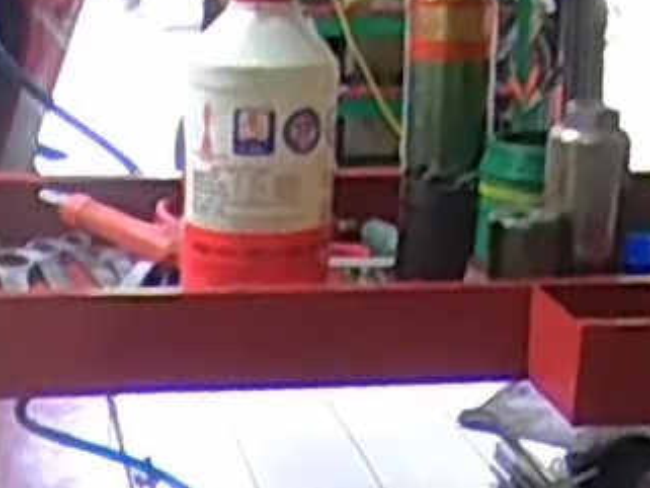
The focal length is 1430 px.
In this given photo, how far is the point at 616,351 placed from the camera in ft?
4.04

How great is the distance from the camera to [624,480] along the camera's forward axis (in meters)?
1.14

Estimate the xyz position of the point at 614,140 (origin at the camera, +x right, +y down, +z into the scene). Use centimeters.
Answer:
(16.0, -5.7, 79.0)

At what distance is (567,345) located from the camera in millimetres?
713

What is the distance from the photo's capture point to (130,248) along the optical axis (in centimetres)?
94.8

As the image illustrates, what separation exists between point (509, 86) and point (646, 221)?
2108 mm

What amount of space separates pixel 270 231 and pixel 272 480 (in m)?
1.52

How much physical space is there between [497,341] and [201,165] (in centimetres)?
18.7

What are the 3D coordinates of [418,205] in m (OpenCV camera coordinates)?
(0.051, -0.021, 0.774)

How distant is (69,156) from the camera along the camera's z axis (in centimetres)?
224.3

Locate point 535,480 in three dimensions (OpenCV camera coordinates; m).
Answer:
(0.166, 0.187, 1.120)

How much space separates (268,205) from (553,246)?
0.528 ft

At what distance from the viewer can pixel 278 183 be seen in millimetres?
754

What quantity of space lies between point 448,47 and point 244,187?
10.54 inches

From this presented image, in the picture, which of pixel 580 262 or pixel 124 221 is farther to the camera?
pixel 124 221

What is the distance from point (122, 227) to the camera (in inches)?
37.39

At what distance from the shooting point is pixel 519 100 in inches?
114.61

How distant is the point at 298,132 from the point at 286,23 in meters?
0.06

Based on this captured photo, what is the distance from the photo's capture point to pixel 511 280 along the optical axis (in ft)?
2.57
